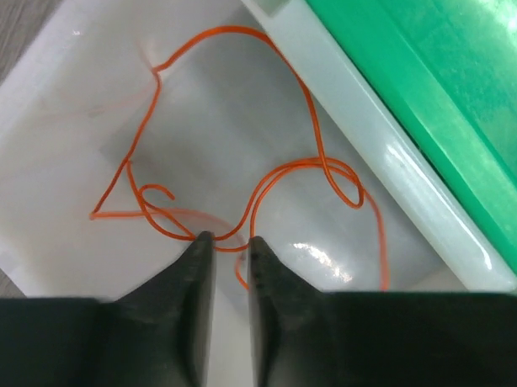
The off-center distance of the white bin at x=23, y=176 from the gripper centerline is 3 inches left.
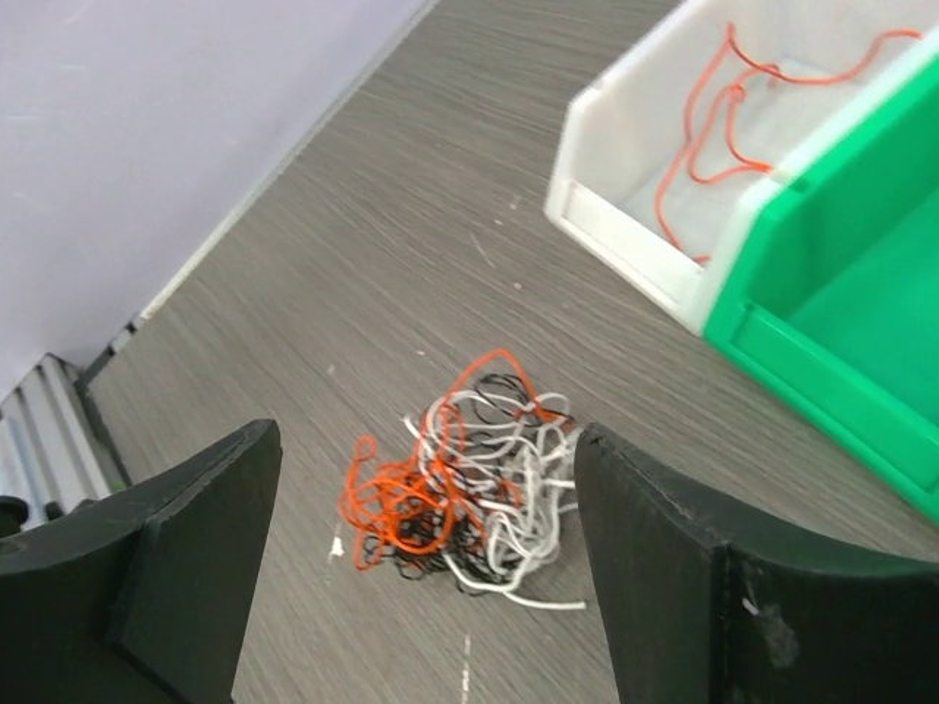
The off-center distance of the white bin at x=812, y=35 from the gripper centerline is 8 inches right.
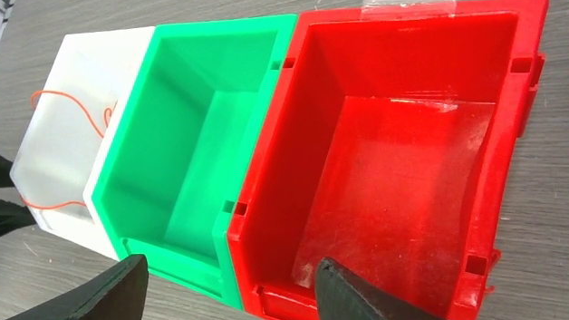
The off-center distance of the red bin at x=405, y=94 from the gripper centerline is 5 inches right.
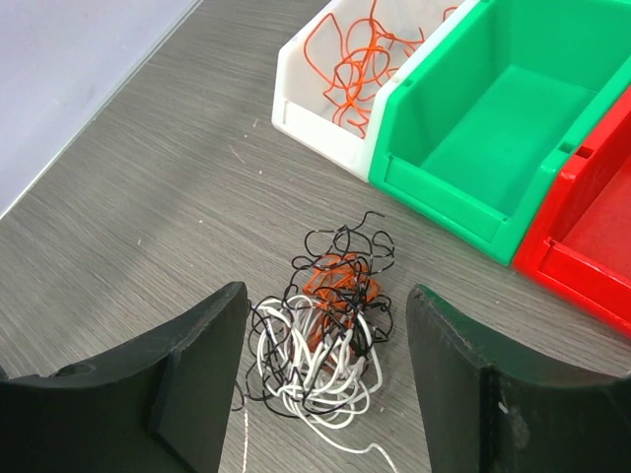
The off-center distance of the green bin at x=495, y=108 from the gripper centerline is 5 inches right.
